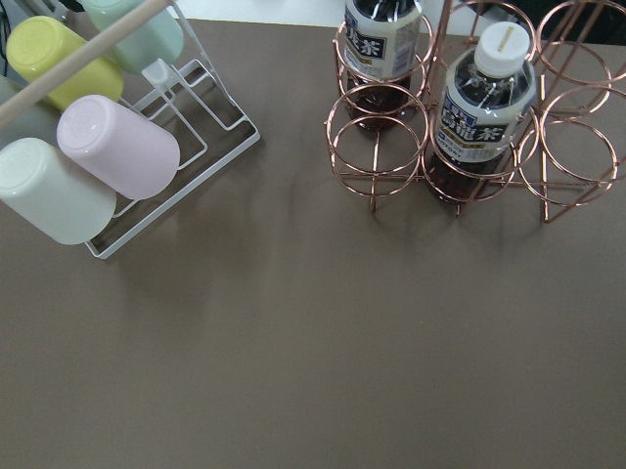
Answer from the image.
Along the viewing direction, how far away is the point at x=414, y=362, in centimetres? Approx. 44.2 cm
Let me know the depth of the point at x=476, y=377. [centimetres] Approx. 43.3 cm
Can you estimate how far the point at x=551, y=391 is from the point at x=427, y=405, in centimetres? Approx. 11.4 cm
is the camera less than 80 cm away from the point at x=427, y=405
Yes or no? Yes
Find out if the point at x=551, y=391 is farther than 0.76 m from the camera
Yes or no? No
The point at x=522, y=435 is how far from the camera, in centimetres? Approx. 41.6 cm
